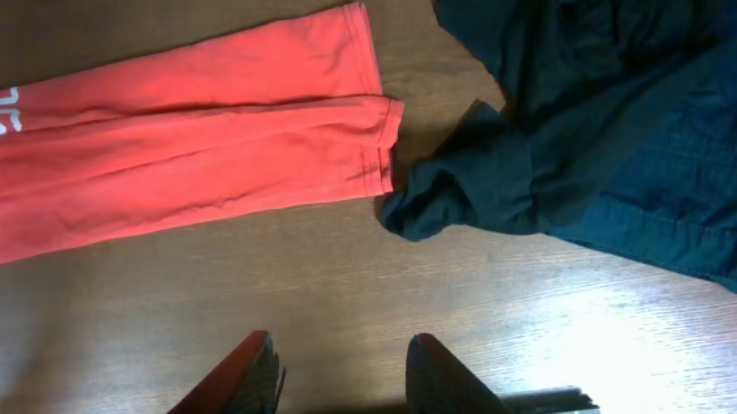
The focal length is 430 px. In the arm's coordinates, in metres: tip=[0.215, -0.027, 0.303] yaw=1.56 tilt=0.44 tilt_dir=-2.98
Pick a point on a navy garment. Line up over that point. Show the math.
Navy garment: at (613, 162)
Going straight down, the gripper lands at: (367, 236)
Offset right in the image ≈ 0.194 m
Offset up in the image ≈ 0.065 m
Image right, in the arm's axes = (cos(yaw), sin(yaw)) = (cos(1.56), sin(1.56)) = (0.011, 1.000)
Image up, in the arm's axes = (-sin(yaw), cos(yaw)) = (-1.000, 0.011)
Move = offset right · image right + offset up · image up = 0.194 · (0.011, 1.000) + 0.065 · (-1.000, 0.011) = (-0.063, 0.195) m
Goal = tip + move = (0.215, -0.027) + (-0.063, 0.195) = (0.152, 0.168) m
Distance to move = √((-0.063)² + 0.195²) = 0.205 m
Lined up already (within 0.02 m)? 0.205 ≥ 0.02, so no
